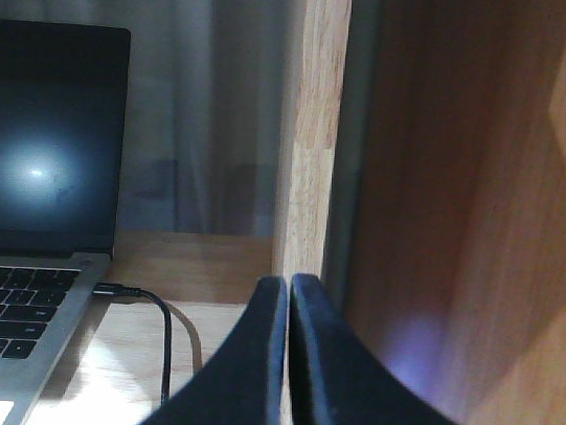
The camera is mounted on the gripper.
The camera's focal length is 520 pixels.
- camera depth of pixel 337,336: 87 millimeters.
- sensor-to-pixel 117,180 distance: 488 millimeters.
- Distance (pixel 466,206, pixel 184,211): 375 millimeters.
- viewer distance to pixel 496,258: 358 millimeters.
